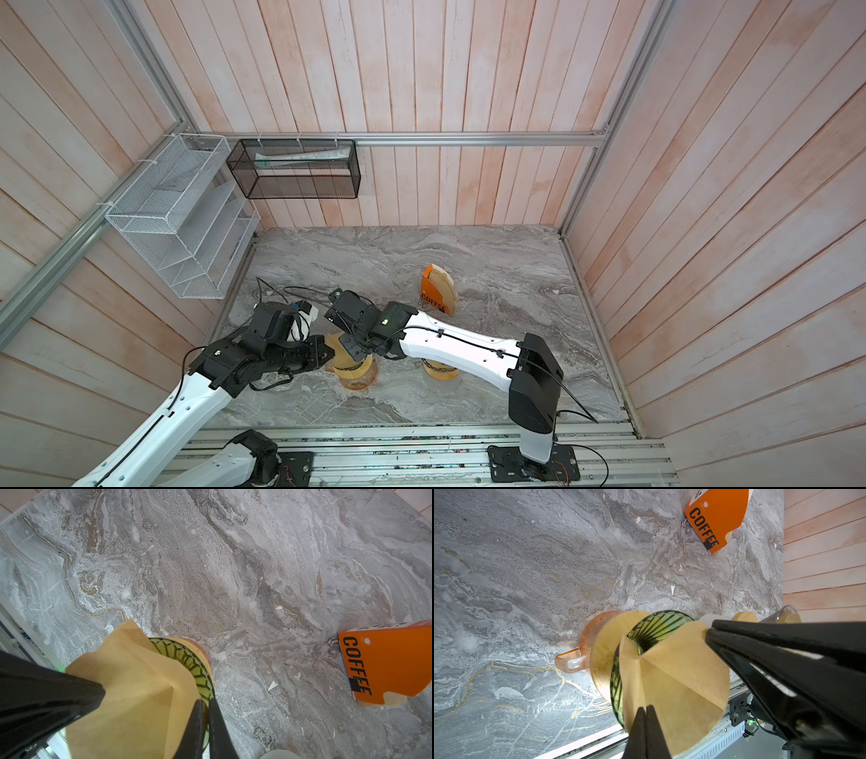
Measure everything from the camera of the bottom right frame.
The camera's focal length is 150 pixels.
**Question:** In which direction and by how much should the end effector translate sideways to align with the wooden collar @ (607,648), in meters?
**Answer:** 0.04 left

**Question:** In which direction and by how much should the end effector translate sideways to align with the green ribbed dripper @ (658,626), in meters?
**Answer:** 0.01 right

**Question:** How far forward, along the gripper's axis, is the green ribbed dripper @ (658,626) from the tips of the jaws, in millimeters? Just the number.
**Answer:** 47

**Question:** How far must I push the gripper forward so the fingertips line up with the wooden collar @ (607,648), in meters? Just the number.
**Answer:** 0.06

